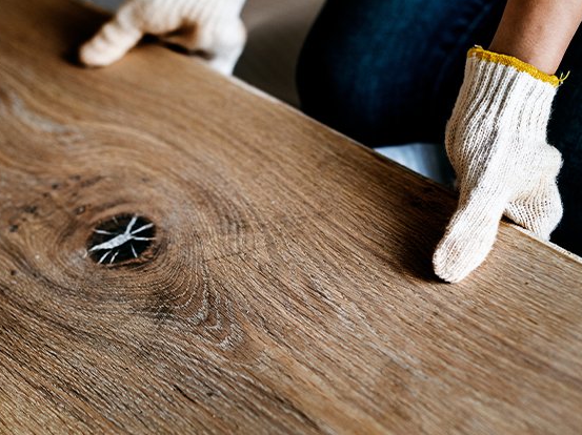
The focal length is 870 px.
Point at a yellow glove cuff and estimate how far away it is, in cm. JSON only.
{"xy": [515, 64], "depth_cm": 63.7}
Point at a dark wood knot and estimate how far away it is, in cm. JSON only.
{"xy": [121, 240], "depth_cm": 67.1}
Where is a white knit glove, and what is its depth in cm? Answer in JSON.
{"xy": [499, 159], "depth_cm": 63.4}
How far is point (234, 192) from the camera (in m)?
0.688
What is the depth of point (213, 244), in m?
0.654
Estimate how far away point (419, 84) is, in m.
0.880
